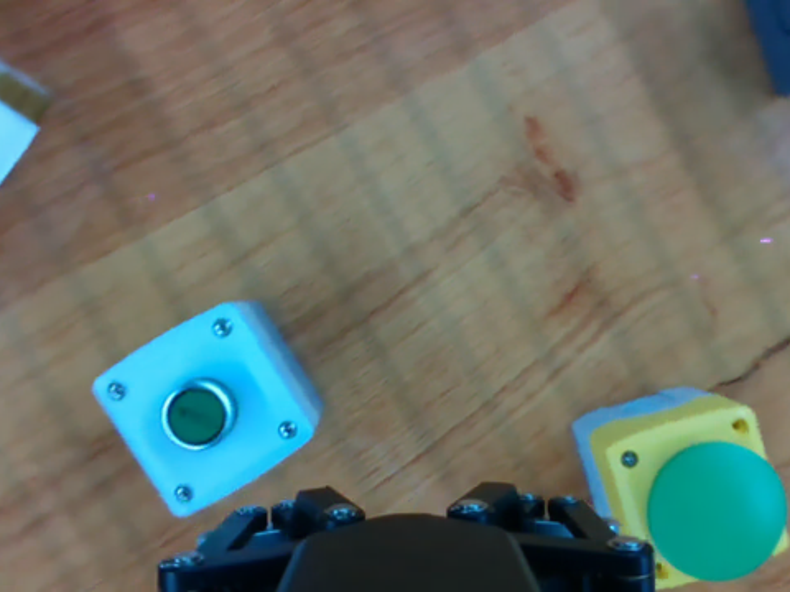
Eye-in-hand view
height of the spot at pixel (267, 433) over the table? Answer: 7.5 centimetres
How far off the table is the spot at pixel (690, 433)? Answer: 6.4 centimetres
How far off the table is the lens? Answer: 39.4 centimetres
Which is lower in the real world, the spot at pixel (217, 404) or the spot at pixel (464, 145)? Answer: the spot at pixel (464, 145)
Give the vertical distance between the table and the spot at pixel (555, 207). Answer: 0.0 centimetres
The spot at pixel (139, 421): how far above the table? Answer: 7.2 centimetres
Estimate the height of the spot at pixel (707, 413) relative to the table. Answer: 6.3 centimetres
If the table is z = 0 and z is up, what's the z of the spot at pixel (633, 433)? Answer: 6.0 centimetres
